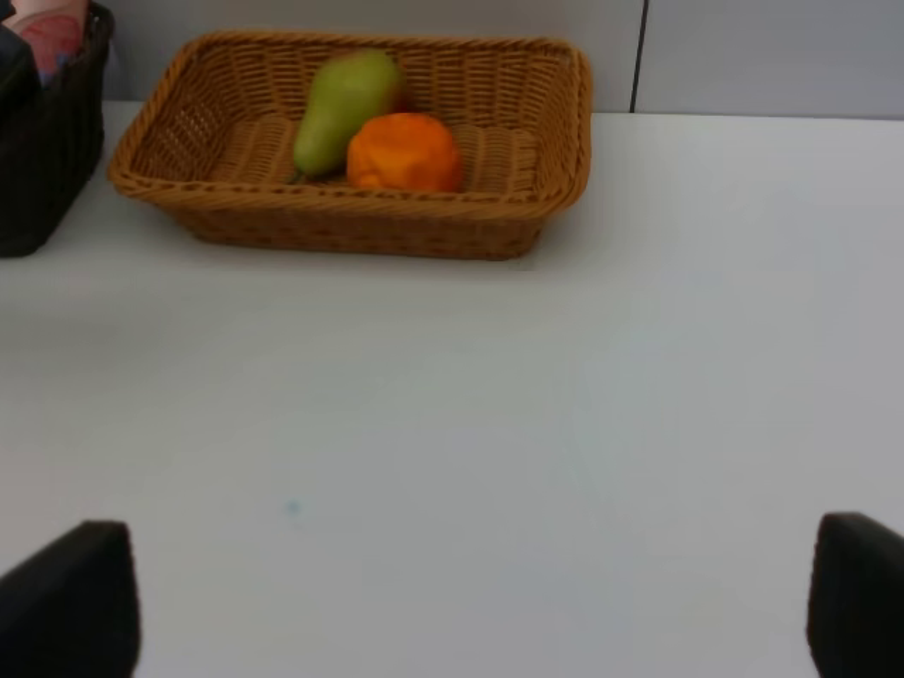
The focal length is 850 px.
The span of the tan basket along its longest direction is 29cm.
